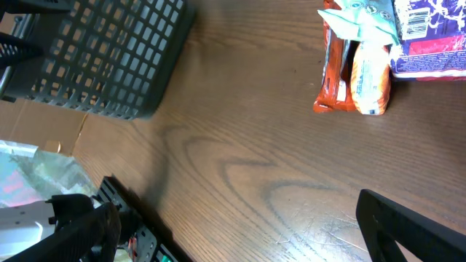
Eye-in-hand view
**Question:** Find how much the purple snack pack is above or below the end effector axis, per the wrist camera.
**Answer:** 1.6 in up

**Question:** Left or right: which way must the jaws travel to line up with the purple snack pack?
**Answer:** Right

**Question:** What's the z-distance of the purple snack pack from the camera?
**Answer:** 8.5 in

